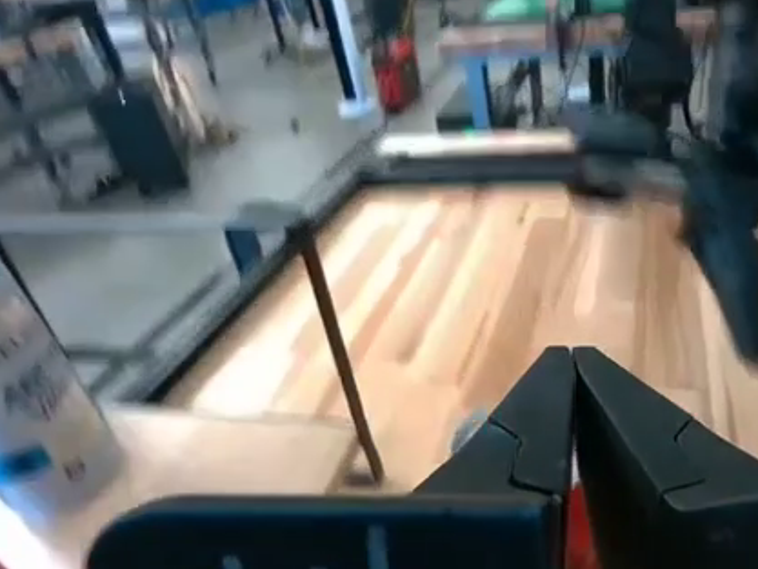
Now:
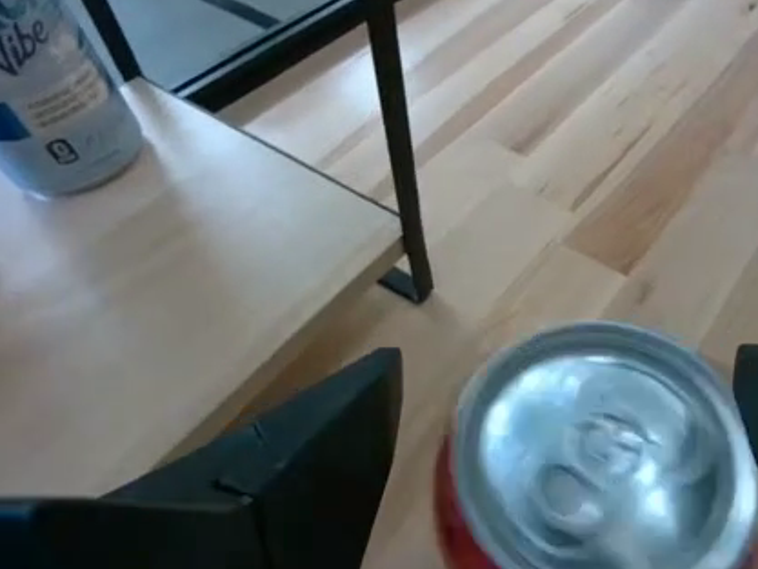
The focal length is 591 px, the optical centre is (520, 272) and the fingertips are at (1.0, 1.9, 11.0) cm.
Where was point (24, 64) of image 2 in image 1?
[55, 411]
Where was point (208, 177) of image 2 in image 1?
[185, 455]
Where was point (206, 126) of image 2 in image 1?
[166, 421]
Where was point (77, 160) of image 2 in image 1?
[84, 473]
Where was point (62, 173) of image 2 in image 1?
[71, 488]
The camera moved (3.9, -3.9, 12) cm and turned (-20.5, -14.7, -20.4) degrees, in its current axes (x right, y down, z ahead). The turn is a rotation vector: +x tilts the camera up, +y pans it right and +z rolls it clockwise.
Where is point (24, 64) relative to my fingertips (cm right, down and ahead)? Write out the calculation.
Match in image 1: (55, 411)
Lens distortion: small
Corrected for the turn = (55, 411) rotated by (20.5, 14.7, 20.4) degrees = (272, 70)
Disparity in x = 272 − 24 = 248 px
Pixels from centre = 272 − 520 = -248 px
Depth = (focal length × move right − pixels from centre × move ahead) ÷ disparity = (591 × 3.9 − (-248) × 12) ÷ 248 = (2304.9 − (-2976)) ÷ 248 = 5280.9 ÷ 248 = 21.3 cm
Right of the camera ≈ -18.1 cm
Down from the camera ≈ -7.6 cm
From the fingertips = (right, down, depth) − fingertips = (-18.1, -7.6, 21.3) − (1.0, 1.9, 11.0) = (-19.1, -9.5, 10.3) cm
Between the fingers? no
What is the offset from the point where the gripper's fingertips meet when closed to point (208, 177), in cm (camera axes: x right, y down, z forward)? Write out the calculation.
Match in image 1: (185, 455)
Lens distortion: small
Corrected for the turn = (185, 455) rotated by (20.5, 14.7, 20.4) degrees = (363, 146)
Disparity in x = 363 − 208 = 155 px
Pixels from centre = 363 − 520 = -157 px
Depth = (focal length × move right − pixels from centre × move ahead) ÷ disparity = (591 × 3.9 − (-157) × 12) ÷ 155 = (2304.9 − (-1884)) ÷ 155 = 4188.9 ÷ 155 = 27.0 cm
Right of the camera ≈ -14.4 cm
Down from the camera ≈ -4.4 cm
From the fingertips = (right, down, depth) − fingertips = (-14.4, -4.4, 27.0) − (1.0, 1.9, 11.0) = (-15.4, -6.3, 16.0) cm
Between the fingers? no
